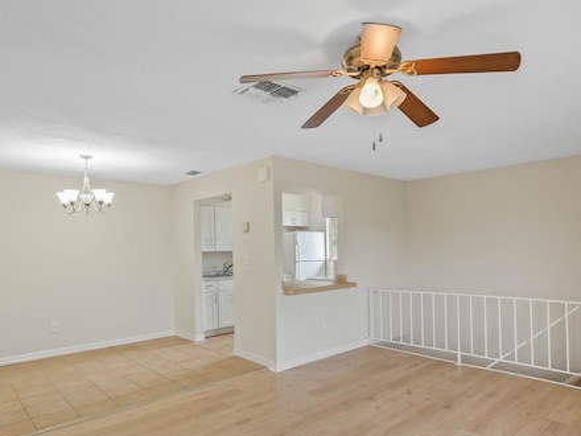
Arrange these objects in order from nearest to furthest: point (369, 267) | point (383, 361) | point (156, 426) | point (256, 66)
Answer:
point (256, 66), point (156, 426), point (383, 361), point (369, 267)

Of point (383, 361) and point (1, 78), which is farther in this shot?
point (383, 361)

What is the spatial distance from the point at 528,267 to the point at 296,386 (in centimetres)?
339

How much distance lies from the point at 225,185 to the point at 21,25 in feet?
10.9

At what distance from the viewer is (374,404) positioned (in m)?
3.21

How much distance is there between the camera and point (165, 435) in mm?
2822

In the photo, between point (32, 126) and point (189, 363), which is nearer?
point (32, 126)

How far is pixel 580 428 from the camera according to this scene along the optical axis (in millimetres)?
2668

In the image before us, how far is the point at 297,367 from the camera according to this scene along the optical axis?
4266 mm

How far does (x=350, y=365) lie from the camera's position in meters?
4.31

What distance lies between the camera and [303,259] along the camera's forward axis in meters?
6.34

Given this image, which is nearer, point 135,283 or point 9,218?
point 9,218

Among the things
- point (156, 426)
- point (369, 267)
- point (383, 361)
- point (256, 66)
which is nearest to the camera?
point (256, 66)

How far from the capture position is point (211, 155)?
14.2 feet

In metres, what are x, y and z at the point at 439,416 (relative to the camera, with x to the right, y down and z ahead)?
(1.19, 1.59, 2.94)

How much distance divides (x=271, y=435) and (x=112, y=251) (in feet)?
13.0

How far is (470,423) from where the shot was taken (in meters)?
2.82

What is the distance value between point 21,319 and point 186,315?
6.78 feet

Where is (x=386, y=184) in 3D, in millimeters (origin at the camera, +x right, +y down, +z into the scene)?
(1473, -504, 5863)

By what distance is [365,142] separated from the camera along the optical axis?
3880 millimetres

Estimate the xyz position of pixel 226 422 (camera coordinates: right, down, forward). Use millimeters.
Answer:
(-506, 1629, 3001)

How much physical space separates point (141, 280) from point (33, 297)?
53.8 inches

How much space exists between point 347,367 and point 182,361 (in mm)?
2037
